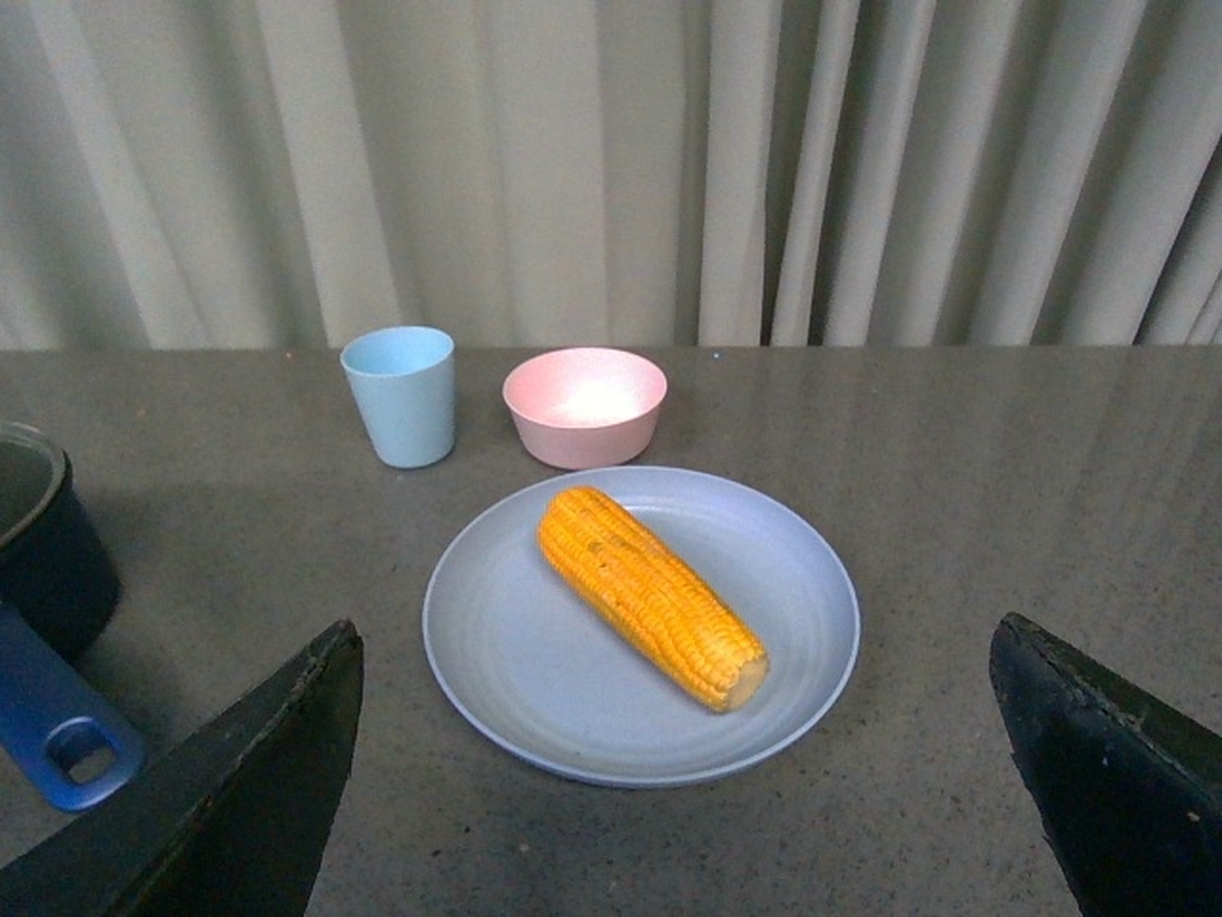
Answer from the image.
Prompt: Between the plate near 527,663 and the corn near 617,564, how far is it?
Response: About 6.8 centimetres.

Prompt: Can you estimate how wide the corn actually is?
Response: I'd estimate 4.7 centimetres.

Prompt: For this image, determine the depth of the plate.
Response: Roughly 38.6 centimetres from the viewpoint.

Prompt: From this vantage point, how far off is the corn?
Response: Depth: 38.6 centimetres.

